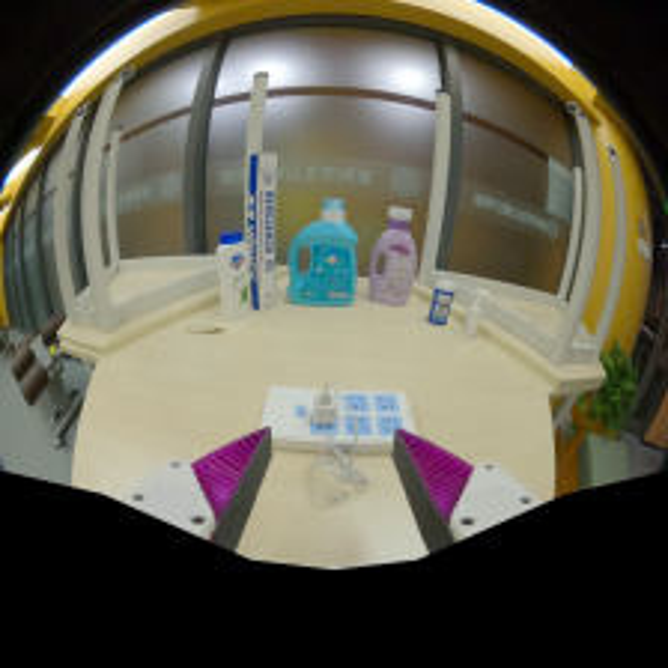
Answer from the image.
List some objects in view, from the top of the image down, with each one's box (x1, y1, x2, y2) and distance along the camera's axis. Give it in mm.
teal detergent bottle: [286, 200, 358, 307], 657 mm
purple detergent bottle: [370, 206, 418, 307], 691 mm
small white bottle: [218, 233, 250, 319], 556 mm
small white bottle: [465, 289, 489, 337], 564 mm
white cable: [313, 382, 370, 504], 302 mm
white power strip: [259, 385, 415, 453], 319 mm
white charger plug: [313, 388, 340, 426], 299 mm

